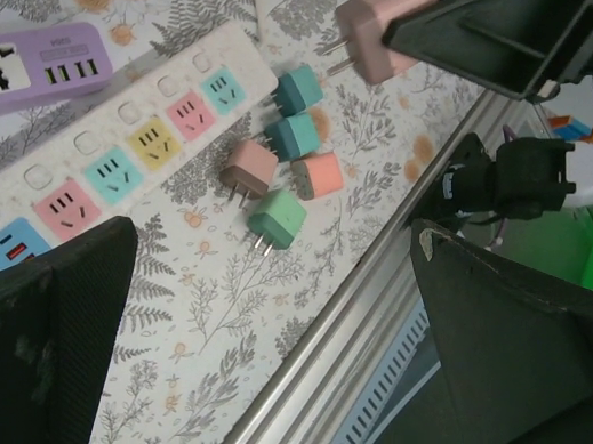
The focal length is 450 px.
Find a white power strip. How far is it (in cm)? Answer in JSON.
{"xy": [85, 178], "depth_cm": 33.0}
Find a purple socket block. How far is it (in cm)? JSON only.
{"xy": [67, 45], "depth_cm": 33.7}
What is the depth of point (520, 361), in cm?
8.2
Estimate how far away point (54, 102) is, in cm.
35.2
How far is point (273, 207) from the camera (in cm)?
42.1
